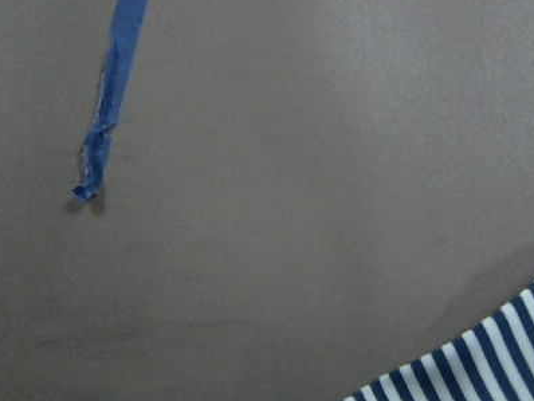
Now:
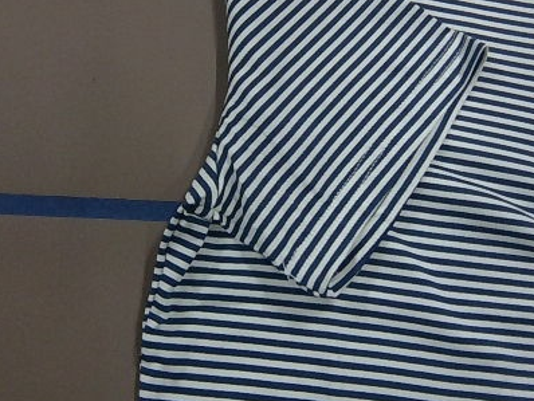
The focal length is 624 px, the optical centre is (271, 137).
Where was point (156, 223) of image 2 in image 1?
out of view
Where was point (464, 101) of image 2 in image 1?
out of view
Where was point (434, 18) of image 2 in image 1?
out of view
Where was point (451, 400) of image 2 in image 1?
out of view
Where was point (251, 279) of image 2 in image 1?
out of view
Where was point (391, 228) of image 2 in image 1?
out of view
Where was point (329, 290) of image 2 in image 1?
out of view
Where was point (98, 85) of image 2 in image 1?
out of view
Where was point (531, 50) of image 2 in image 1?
out of view
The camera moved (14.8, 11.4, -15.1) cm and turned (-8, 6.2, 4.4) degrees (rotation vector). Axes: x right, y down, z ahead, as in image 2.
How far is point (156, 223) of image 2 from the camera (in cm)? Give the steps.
In image 1: out of view, so can't triangulate
Depth by eye ≈ 30.5 cm
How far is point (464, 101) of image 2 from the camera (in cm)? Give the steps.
In image 1: out of view, so can't triangulate
Depth by eye ≈ 33.5 cm
